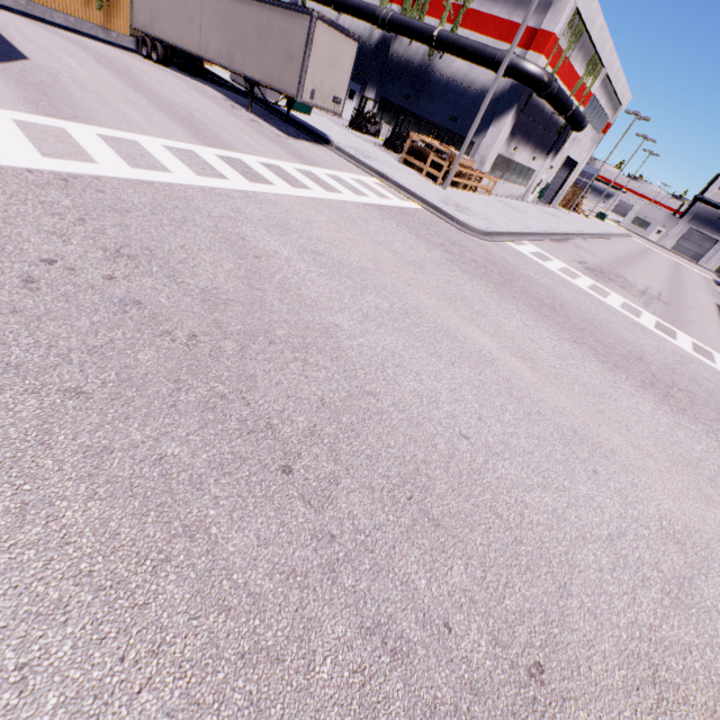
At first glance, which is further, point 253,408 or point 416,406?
point 416,406

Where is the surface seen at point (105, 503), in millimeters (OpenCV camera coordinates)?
(-1877, 1057, 2652)

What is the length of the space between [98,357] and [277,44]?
659 inches

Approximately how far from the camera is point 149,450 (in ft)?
10.1

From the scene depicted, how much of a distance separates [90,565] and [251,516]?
3.48 feet

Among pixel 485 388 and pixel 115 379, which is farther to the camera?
pixel 485 388

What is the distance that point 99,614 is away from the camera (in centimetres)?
219

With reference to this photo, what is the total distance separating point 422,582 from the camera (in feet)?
10.1

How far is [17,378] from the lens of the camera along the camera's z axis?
3125 millimetres

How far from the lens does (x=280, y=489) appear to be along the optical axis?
127 inches

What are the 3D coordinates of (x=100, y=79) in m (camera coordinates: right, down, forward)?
(-8.42, -9.12, 11.70)

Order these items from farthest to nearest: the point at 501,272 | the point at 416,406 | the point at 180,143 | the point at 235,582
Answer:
the point at 501,272, the point at 180,143, the point at 416,406, the point at 235,582

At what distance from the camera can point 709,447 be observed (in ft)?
24.0

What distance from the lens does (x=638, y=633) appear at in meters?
3.45

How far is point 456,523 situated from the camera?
3648 mm

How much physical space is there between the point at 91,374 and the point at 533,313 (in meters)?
9.70

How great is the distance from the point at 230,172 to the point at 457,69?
2243 cm

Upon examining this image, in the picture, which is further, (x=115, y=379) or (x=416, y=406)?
(x=416, y=406)

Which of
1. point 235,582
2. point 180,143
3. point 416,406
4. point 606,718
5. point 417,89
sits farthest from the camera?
point 417,89

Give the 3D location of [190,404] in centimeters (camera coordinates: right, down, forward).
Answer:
(-168, 44, 357)

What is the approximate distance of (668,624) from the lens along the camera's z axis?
3660 millimetres

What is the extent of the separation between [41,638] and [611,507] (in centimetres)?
578

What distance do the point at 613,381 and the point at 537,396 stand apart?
10.4 feet
